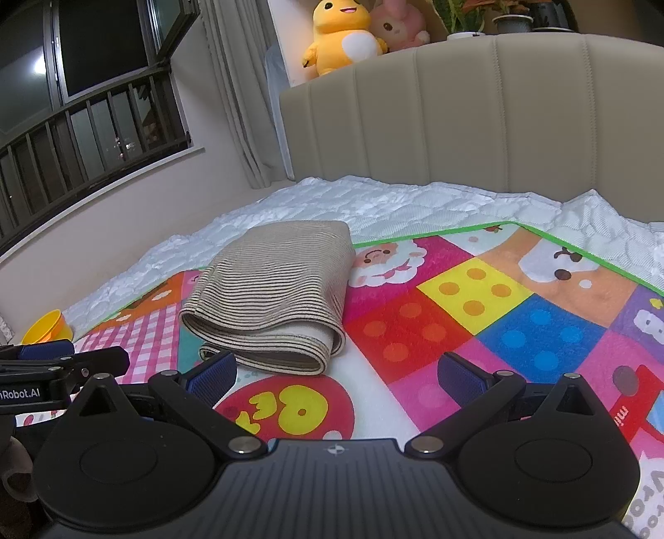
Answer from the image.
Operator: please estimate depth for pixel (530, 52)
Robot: About 0.35 meters from the camera.
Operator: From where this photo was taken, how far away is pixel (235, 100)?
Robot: 1.44 meters from the camera.
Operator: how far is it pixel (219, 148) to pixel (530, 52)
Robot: It's about 1.62 meters.
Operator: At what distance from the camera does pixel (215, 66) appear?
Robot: Roughly 1.32 meters from the viewpoint.
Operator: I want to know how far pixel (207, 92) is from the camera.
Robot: About 1.41 meters.
